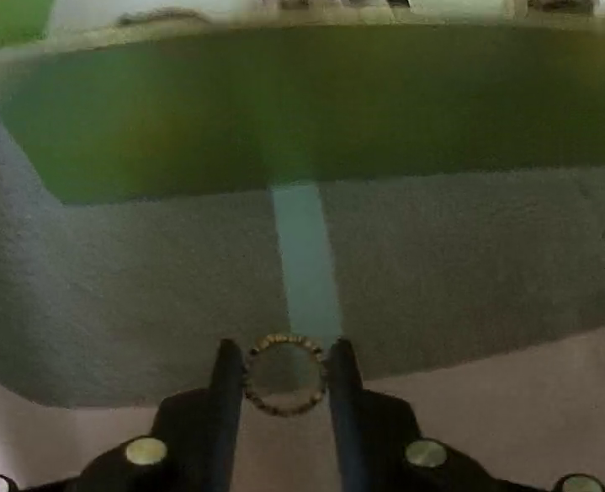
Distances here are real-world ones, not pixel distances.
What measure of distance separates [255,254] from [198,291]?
21 millimetres

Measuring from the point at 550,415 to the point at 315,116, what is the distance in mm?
112

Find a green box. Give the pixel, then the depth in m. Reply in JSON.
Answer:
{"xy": [366, 109], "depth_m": 0.133}

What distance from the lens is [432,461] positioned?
0.256 feet

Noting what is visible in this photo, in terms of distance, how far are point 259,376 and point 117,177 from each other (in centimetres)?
7.2

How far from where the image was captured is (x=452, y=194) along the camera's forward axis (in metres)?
0.167

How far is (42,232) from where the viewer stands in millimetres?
155

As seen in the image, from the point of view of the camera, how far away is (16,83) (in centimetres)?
10.4

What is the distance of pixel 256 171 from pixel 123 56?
0.199ft

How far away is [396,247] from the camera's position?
0.159m

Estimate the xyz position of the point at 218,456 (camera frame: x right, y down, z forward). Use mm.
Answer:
(-14, 36, 82)

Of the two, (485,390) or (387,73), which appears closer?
(387,73)

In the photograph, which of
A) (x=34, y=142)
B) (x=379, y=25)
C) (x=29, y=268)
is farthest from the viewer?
(x=29, y=268)

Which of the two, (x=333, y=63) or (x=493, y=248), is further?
(x=493, y=248)

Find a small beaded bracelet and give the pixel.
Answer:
[286, 405]

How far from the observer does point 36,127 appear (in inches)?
4.74

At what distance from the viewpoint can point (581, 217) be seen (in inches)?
6.54

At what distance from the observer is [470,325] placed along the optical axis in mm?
149

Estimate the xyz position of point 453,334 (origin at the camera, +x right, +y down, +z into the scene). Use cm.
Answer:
(4.5, 2.6, 14.8)
